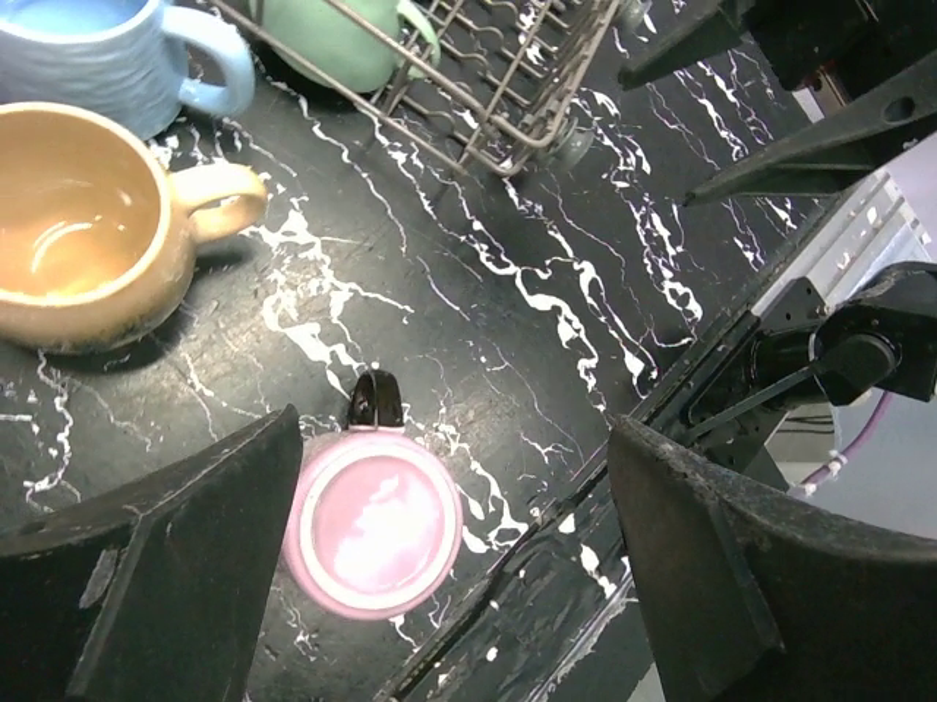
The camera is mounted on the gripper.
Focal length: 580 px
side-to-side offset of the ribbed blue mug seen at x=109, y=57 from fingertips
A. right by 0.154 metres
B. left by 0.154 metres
B

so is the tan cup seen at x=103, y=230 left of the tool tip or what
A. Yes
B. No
A

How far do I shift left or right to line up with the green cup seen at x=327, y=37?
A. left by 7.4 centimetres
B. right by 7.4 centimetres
A

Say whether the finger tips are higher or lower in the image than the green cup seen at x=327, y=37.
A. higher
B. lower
B

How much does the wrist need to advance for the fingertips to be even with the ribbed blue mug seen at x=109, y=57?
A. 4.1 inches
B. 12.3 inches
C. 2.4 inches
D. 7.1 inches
D

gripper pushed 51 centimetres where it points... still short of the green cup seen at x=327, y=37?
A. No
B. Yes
A

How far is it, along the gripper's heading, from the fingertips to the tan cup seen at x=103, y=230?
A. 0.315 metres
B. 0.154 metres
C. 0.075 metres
B

